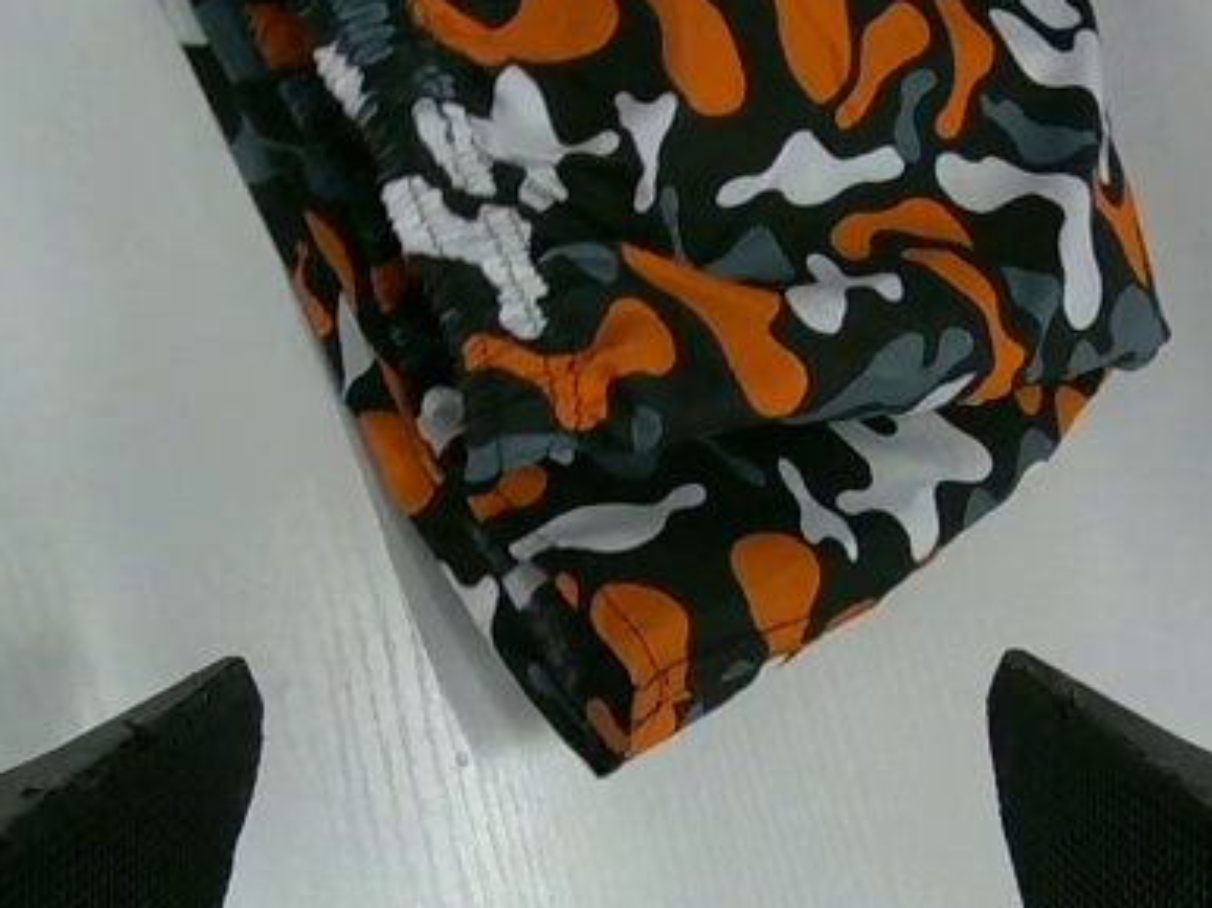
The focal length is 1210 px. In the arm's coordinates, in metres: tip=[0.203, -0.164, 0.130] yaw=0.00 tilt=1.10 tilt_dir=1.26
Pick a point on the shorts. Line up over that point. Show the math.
Shorts: pixel (660, 95)
Spot straight below the gripper: (309, 692)
Error right in the image ≈ 0.064 m
Error up in the image ≈ 0.132 m
Image right, in the arm's axes = (cos(yaw), sin(yaw)) = (cos(0.00), sin(0.00)) = (1.000, 0.000)
Image up, in the arm's axes = (-sin(yaw), cos(yaw)) = (0.000, 1.000)
Move = error right × image right + error up × image up = 0.064 × (1.000, 0.000) + 0.132 × (0.000, 1.000) = (0.064, 0.132) m
Target = tip + move = (0.203, -0.164) + (0.064, 0.132) = (0.267, -0.032) m
Distance to move = √(0.064² + 0.132²) = 0.147 m
Lined up before moving (within 0.02 m)? 0.147 ≥ 0.02, so no
